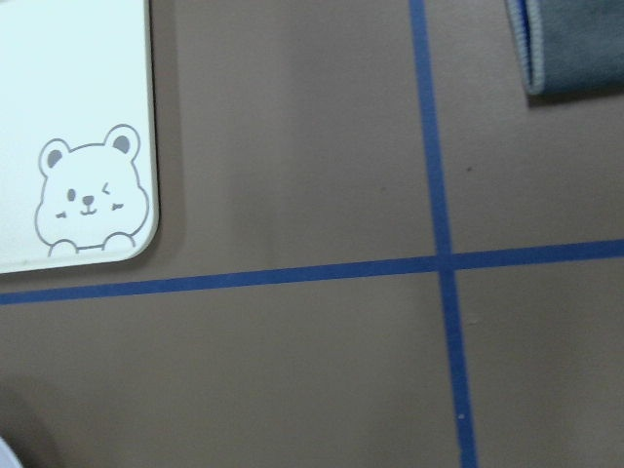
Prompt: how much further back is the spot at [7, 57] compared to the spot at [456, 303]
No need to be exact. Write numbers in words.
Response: Fourteen centimetres

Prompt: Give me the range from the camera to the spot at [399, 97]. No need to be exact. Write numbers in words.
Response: Thirty centimetres

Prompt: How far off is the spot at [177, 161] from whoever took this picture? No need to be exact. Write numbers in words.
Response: Thirty-five centimetres

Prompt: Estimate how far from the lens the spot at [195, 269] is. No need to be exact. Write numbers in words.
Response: Thirty-four centimetres

